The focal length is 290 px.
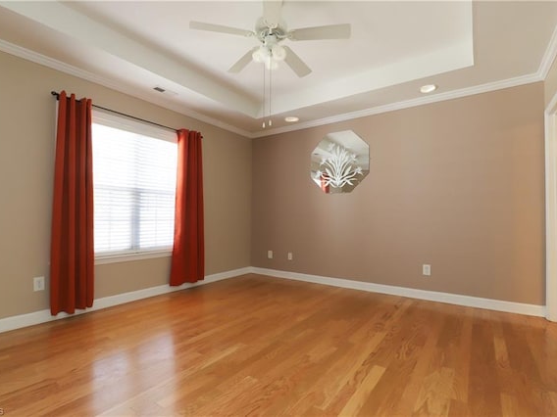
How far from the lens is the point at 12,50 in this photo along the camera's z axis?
8.65ft

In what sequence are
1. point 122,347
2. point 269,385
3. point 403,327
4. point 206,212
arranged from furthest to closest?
1. point 206,212
2. point 403,327
3. point 122,347
4. point 269,385

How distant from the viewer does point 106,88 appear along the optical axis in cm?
335

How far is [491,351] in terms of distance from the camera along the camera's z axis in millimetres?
2294

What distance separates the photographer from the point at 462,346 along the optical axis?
7.89ft

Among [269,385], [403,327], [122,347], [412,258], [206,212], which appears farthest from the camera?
[206,212]

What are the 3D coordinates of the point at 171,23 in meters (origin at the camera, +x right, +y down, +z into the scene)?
(-0.98, -1.70, 2.68)

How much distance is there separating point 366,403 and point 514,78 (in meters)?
3.62

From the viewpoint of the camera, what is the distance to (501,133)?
3.33m

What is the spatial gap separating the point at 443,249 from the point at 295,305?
1960 mm

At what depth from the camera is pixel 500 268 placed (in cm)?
331

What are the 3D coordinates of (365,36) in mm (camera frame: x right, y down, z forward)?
(841, -1668, 2853)

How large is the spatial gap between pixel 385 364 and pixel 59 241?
122 inches

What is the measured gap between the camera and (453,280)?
3.58 m

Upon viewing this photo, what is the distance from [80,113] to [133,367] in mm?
2573

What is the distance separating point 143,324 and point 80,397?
117 centimetres

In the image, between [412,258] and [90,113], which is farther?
[412,258]

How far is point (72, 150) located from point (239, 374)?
2.67 meters

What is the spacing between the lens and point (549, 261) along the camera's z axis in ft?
9.78

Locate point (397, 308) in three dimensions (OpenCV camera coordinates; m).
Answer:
(1.36, 1.15, 3.36)

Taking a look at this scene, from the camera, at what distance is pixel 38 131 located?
9.28 feet

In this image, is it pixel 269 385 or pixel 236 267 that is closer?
pixel 269 385
